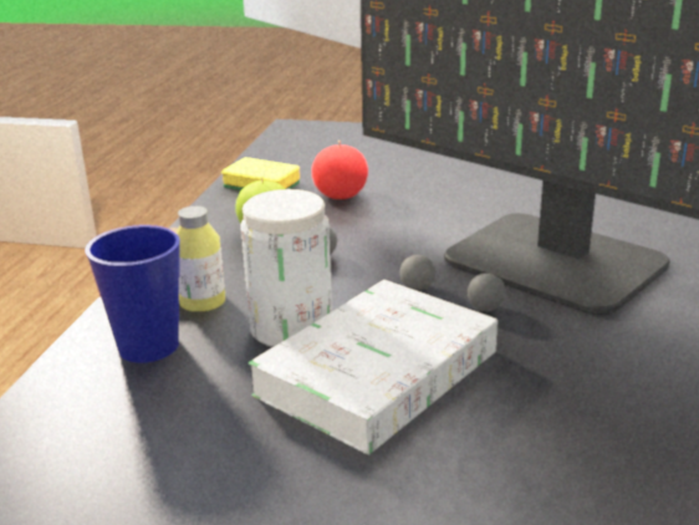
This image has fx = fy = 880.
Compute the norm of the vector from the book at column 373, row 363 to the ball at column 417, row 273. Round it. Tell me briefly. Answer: Close to 20 cm.
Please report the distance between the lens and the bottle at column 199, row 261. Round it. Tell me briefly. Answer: Around 93 cm.
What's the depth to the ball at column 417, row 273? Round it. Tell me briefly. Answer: That's 96 cm.
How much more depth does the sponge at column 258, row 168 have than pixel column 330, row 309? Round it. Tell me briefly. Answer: Close to 38 cm.
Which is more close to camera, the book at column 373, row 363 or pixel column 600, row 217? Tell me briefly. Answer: That would be the book at column 373, row 363.
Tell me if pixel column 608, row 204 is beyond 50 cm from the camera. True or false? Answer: True
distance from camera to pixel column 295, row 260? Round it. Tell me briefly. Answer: The camera is 83 cm from pixel column 295, row 260.
